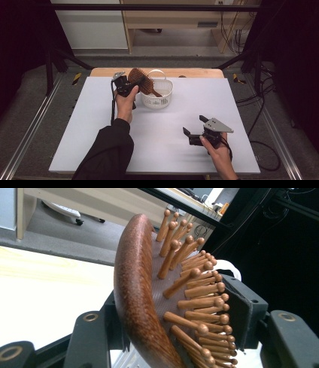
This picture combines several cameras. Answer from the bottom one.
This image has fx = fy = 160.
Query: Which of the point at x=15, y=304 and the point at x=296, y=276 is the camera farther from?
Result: The point at x=296, y=276
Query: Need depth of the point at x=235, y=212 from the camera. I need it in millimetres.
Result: 1205 mm
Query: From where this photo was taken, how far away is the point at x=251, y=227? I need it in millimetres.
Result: 1236 mm
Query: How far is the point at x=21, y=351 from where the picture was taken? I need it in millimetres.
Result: 52 mm
